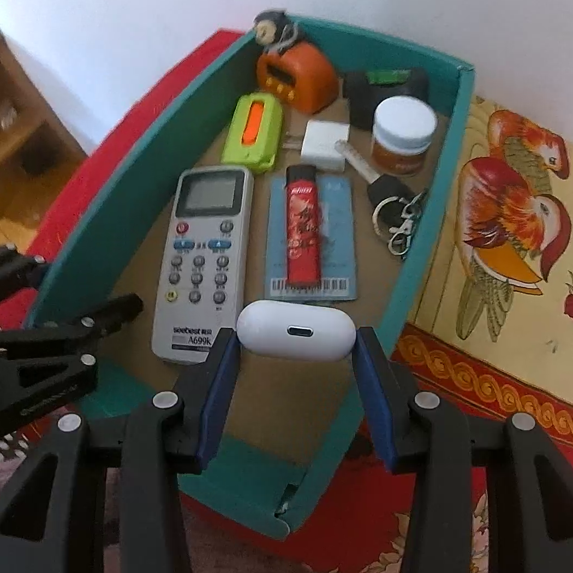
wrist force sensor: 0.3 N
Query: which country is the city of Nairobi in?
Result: Nairobi is in Kenya.
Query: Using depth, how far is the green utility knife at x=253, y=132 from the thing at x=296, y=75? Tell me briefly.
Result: About 5.4 cm apart.
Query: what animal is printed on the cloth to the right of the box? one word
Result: Birds
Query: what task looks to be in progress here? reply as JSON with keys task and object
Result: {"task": "moving an item into or out of a box", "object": "white earbud case"}
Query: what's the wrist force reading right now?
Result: 0.3 N
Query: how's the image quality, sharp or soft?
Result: A bit soft and grainy
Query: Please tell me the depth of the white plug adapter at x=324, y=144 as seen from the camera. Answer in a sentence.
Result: The camera is 20.3 cm from the white plug adapter at x=324, y=144.
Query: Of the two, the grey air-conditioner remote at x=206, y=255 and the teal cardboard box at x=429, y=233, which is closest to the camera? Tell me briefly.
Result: Going with the teal cardboard box.
